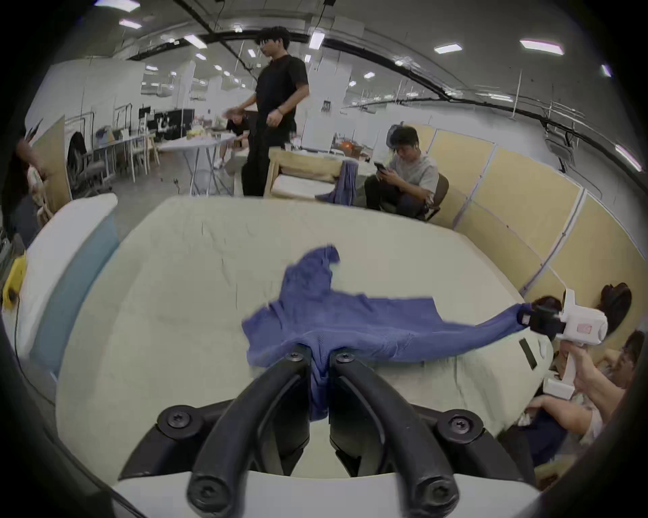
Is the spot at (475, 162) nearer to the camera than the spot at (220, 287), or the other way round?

The spot at (220, 287).

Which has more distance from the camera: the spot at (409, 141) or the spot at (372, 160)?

The spot at (372, 160).

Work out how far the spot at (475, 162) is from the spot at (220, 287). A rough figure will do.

2.3 meters.

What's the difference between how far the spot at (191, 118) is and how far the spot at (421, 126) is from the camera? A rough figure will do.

1.8 meters.

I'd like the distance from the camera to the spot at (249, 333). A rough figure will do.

0.4 meters.

